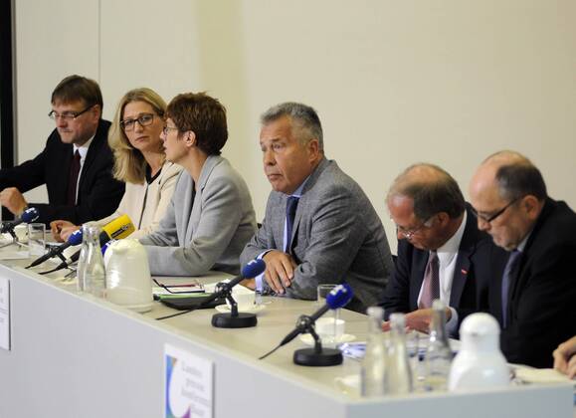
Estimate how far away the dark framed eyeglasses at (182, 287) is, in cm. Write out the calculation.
Edges: (154, 286), (204, 286)
Physical size parallel to the image plane ≈ 16.7 cm
Size in pixels = 204 − 154 = 50 px
Focal length ≈ 1830 px
Depth = focal length × physical size / size in pixels = 1830 × 16.7 / 50 = 611.2 cm
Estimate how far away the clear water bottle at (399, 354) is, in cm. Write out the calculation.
Edges: (393, 313), (400, 395)
Physical size parallel to the image plane ≈ 13.1 cm
Size in pixels = √((400 − 393)² + (395 − 313)²) = 82 px
Depth = focal length × physical size / size in pixels = 1830 × 13.1 / 82 = 292.4 cm
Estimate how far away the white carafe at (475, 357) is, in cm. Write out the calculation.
Edges: (479, 312), (479, 391)
Physical size parallel to the image plane ≈ 12.7 cm
Size in pixels = 391 − 312 = 79 px
Depth = focal length × physical size / size in pixels = 1830 × 12.7 / 79 = 294.2 cm
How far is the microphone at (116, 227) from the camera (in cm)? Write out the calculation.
Edges: (106, 236), (131, 220)
Physical size parallel to the image plane ≈ 10.5 cm
Size in pixels = √((131 − 106)² + (236 − 220)²) = 30 px
Depth = focal length × physical size / size in pixels = 1830 × 10.5 / 30 = 640.5 cm
